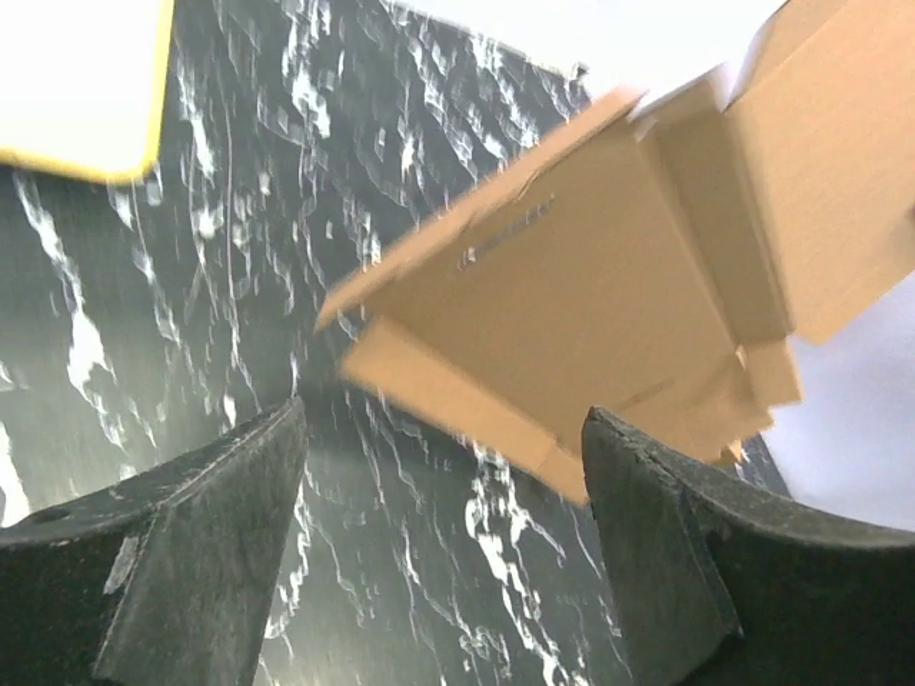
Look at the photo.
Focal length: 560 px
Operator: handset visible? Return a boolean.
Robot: False
